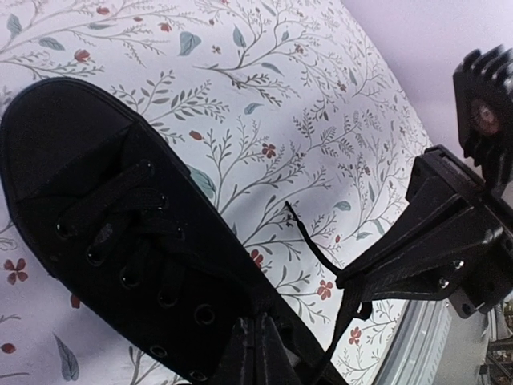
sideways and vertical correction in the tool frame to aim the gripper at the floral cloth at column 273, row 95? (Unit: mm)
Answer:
The gripper should go 17 millimeters right and 60 millimeters up.
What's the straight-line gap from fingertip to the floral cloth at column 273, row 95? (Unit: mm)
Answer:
Distance is 202 millimeters.
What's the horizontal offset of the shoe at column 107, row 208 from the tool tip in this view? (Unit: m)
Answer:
Maybe 0.057 meters left.
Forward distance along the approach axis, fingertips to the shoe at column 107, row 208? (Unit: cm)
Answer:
2.1 centimeters ahead.
